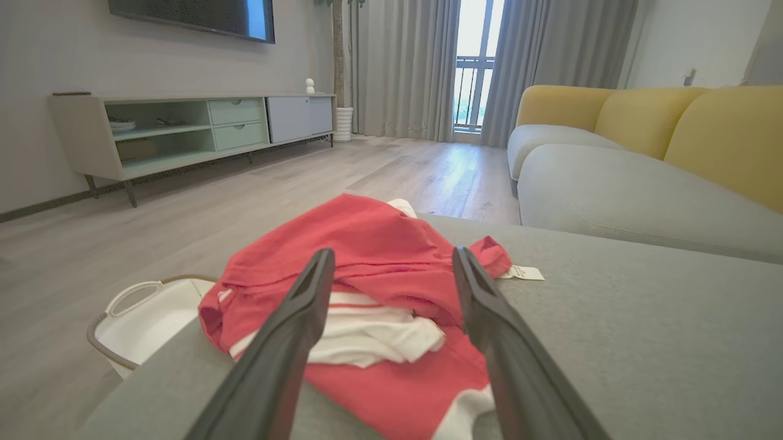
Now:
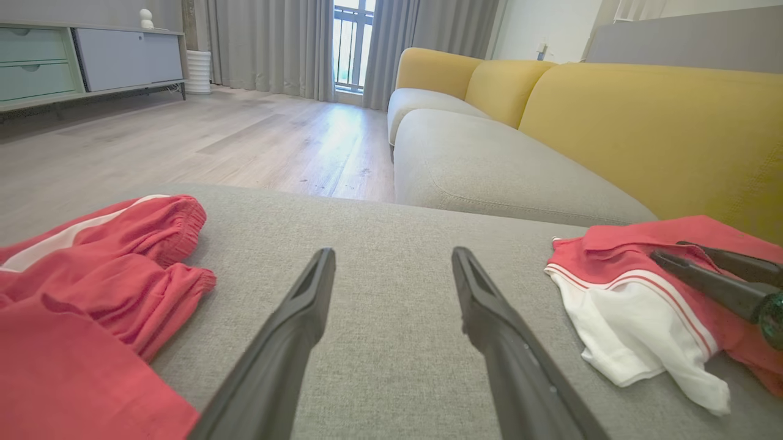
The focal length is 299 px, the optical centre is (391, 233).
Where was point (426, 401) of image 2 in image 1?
[609, 355]
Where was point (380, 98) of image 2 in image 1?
[498, 135]
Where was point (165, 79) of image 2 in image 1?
[320, 131]
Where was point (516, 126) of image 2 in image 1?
[661, 157]
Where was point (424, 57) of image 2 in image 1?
[548, 94]
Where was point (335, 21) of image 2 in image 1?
[457, 69]
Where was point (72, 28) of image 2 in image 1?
[265, 97]
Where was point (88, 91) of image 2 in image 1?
[271, 143]
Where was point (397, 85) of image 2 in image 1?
[518, 123]
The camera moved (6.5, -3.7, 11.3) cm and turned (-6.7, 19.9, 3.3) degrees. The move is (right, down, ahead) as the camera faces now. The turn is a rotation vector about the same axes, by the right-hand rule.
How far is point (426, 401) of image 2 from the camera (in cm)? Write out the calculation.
Same point in image 1: (609, 355)
Lens distortion: small
Corrected for the turn = (609, 355) rotated by (6.7, -19.9, -3.3) degrees = (478, 292)
Parallax in y = 292 - 401 = -109 px
Pixels from centre = 292 - 233 = 59 px
Depth = (focal length * move down - pixels from centre * move ahead) / parallax = (299 * (-3.7) - 59 * 11.3) / (-109) = (-1106.3 - 666.7) / (-109) = -1773 / (-109) = 16.3 cm
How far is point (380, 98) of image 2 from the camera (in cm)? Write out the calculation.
Same point in image 1: (498, 135)
Lens distortion: small
Corrected for the turn = (498, 135) rotated by (6.7, -19.9, -3.3) degrees = (385, 98)
Parallax in x = 385 - 380 = 5 px, too small to triangulate
Depth by eye: about 336.3 cm
